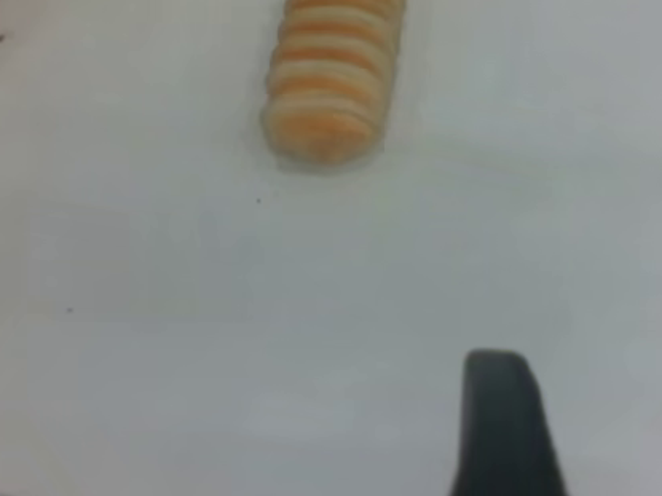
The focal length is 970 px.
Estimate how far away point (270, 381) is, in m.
0.44
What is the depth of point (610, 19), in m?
0.55
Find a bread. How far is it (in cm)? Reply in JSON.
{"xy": [335, 55], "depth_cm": 48.9}
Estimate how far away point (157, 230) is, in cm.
48.2
